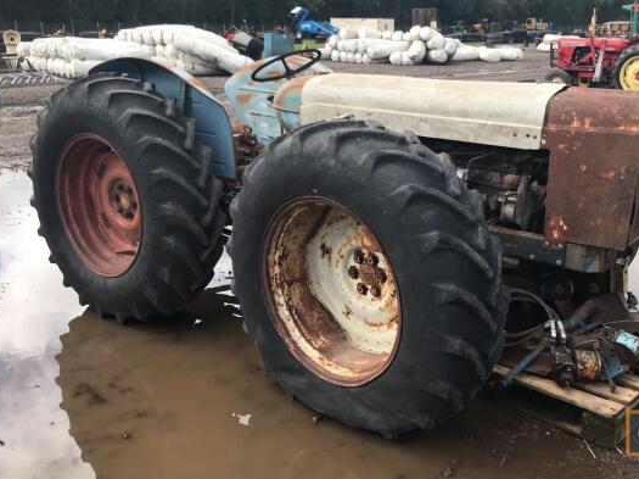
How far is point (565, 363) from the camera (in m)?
3.268
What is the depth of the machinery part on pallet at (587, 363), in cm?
327.7
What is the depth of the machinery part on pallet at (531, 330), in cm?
358.6
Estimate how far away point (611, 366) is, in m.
3.332
